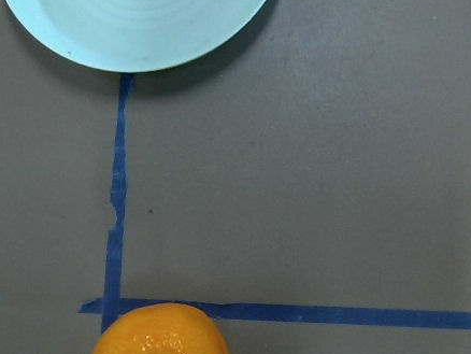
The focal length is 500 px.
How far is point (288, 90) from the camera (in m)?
0.304
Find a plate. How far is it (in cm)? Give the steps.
Position in the image: (124, 14)
Endpoints: (14, 13), (254, 13)
Size in pixels = 254 - 14 = 240 px
True size: about 14.7 cm
Depth = focal length * true size / size in pixels = 500 * 14.7 / 240 = 30.6 cm
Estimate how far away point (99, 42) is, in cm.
31.0
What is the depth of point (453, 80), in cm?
29.7
